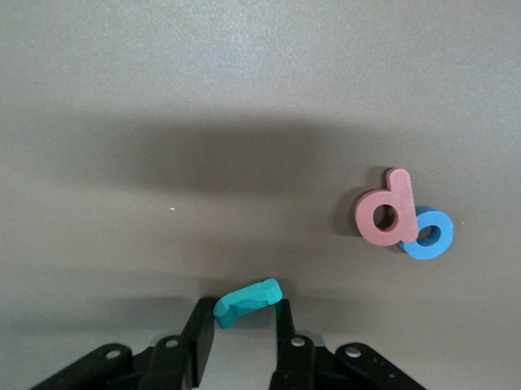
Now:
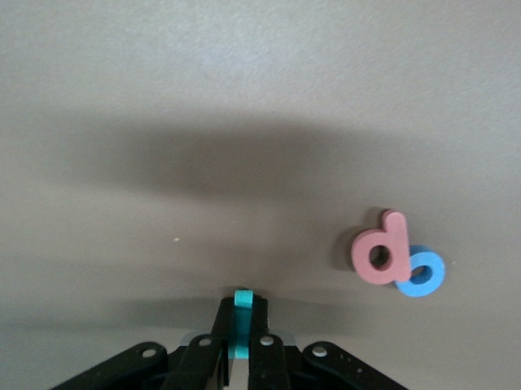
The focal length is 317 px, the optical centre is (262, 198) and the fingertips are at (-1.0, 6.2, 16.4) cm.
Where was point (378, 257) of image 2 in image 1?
[383, 220]
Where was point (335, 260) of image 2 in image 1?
[339, 225]
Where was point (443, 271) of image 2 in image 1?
[452, 231]
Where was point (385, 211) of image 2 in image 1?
[388, 170]
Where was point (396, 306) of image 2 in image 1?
[405, 277]
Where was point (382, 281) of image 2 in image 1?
[388, 243]
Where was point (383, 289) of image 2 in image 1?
[390, 254]
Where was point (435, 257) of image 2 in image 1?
[443, 216]
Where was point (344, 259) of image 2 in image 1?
[348, 224]
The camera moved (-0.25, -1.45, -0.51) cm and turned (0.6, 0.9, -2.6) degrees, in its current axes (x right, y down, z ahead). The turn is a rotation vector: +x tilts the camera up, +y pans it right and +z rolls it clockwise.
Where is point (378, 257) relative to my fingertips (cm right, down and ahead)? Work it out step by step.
In image 1: (383, 220)
Lens distortion: small
With the camera's turn undone = (383, 220) rotated by (-0.6, -0.9, 2.6) degrees = (376, 229)
Disparity in y = 229 - 257 = -28 px
Pixels from centre = 229 - 198 = 31 px
Depth = (focal length · move down - pixels from centre · move ahead) / disparity = (317 · (-1.45) - 31 · (-0.51)) / (-28) = (-459.65 - (-15.81)) / (-28) = -443.84 / (-28) = 15.9 cm
Right of the camera = (x - centre x) · depth / focal length = (378 - 262) · 15.9 / 317 = 5.8 cm
Down from the camera = (y - centre y) · depth / focal length = (257 - 198) · 15.9 / 317 = 3.0 cm
Offset = (right, down, depth) - fingertips = (5.8, 3.0, 15.9) - (-1.0, 6.2, 16.4) = (6.8, -3.2, -0.5) cm
Between the fingers? no
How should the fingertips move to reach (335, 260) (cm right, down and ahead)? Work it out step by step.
In image 1: (339, 225)
Lens distortion: small
With the camera's turn undone = (339, 225) rotated by (-0.6, -0.9, 2.6) degrees = (332, 232)
Disparity in y = 232 - 260 = -28 px
Pixels from centre = 232 - 198 = 34 px
Depth = (focal length · move down - pixels from centre · move ahead) / disparity = (317 · (-1.45) - 34 · (-0.51)) / (-28) = (-459.65 - (-17.34)) / (-28) = -442.31 / (-28) = 15.8 cm
Right of the camera = (x - centre x) · depth / focal length = (335 - 262) · 15.8 / 317 = 3.6 cm
Down from the camera = (y - centre y) · depth / focal length = (260 - 198) · 15.8 / 317 = 3.1 cm
Offset = (right, down, depth) - fingertips = (3.6, 3.1, 15.8) - (-1.0, 6.2, 16.4) = (4.6, -3.1, -0.6) cm
Between the fingers? no
